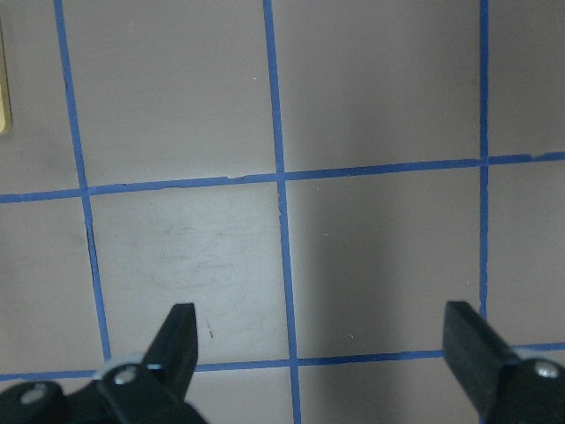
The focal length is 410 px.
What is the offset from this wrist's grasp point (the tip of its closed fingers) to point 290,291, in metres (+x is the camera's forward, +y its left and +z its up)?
(0.367, 0.010, -0.065)

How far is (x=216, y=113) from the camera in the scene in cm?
49.4

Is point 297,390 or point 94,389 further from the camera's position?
point 297,390

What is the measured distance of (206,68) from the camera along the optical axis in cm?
48.7

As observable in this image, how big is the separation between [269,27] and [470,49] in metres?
0.233

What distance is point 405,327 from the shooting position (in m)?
0.530

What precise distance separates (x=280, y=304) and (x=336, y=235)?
115 mm

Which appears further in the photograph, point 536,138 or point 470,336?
point 536,138

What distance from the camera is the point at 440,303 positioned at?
1.719 feet

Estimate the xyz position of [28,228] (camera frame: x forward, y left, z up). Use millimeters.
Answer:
(521, 330, -22)

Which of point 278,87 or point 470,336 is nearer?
point 470,336

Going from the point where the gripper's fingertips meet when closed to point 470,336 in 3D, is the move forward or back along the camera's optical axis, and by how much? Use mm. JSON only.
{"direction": "back", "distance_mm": 38}

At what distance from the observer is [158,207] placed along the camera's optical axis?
20.21 inches

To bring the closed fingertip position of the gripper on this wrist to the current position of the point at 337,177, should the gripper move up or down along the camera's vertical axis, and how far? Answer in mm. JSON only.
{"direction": "up", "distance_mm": 79}

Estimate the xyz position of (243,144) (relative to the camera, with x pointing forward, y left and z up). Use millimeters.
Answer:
(499, 56, 80)

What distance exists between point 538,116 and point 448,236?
0.175 meters

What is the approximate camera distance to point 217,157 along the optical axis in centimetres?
50.2

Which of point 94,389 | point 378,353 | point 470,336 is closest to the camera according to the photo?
point 94,389

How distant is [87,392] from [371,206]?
43.7cm

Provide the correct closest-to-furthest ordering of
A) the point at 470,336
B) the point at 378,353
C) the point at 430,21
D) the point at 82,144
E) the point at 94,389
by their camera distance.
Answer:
1. the point at 94,389
2. the point at 470,336
3. the point at 430,21
4. the point at 82,144
5. the point at 378,353

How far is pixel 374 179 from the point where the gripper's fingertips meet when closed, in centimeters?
36.3

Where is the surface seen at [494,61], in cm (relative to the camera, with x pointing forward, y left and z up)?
(47.7, -23.7, 17.3)

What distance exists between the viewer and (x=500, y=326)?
527 mm

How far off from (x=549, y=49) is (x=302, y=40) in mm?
285

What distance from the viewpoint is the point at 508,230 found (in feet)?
1.664

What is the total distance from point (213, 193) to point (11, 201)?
25.6cm

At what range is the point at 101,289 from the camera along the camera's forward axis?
20.93 inches
